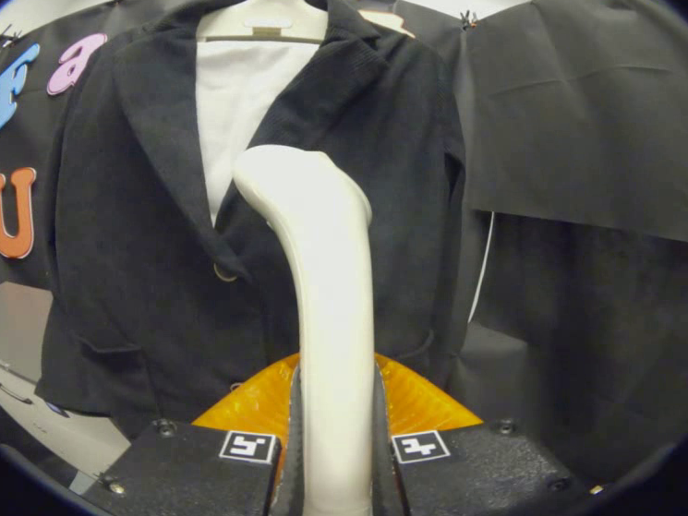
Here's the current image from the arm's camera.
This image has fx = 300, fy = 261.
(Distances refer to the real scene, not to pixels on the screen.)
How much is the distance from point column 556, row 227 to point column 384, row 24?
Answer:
About 81.3 centimetres apart.
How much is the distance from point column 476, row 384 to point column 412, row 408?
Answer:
About 89.7 centimetres apart.
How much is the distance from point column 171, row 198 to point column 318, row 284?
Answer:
About 13.8 centimetres apart.
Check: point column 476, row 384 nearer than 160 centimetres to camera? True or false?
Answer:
true
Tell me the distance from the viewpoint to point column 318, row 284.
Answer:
It's 11.7 centimetres away.
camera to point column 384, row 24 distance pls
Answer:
The depth is 60.5 centimetres.
